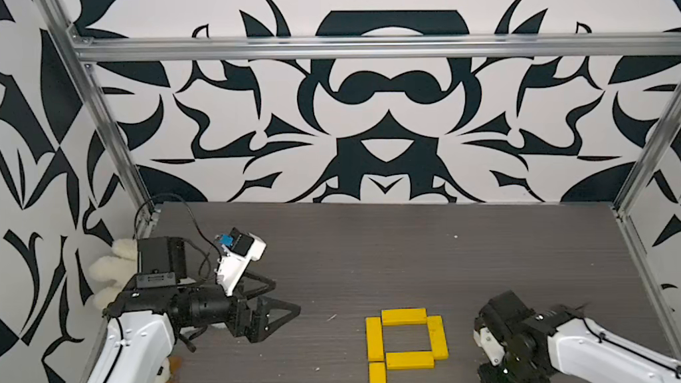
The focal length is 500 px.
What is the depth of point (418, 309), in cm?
102.4
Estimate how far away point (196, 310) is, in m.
0.699
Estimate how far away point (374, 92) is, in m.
1.040
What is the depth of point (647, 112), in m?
1.072
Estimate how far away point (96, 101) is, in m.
1.008
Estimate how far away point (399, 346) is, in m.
0.986
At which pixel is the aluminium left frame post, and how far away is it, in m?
(140, 201), 1.233 m
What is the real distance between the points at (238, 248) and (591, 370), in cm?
47.9
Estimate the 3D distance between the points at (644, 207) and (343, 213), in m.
0.732
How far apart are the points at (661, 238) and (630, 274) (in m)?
0.108
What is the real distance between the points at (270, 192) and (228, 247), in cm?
54.1
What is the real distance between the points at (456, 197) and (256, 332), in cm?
72.1
